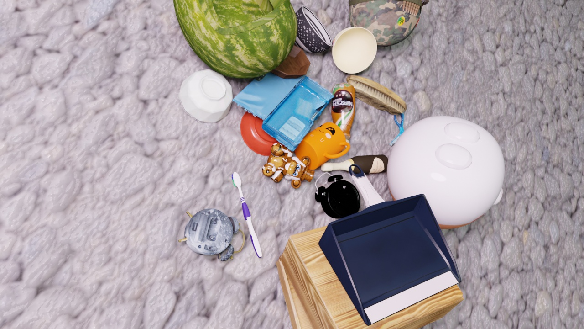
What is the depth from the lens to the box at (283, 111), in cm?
96.1
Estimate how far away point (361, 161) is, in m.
1.00
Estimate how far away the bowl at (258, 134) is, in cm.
94.7
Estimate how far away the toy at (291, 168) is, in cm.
92.9
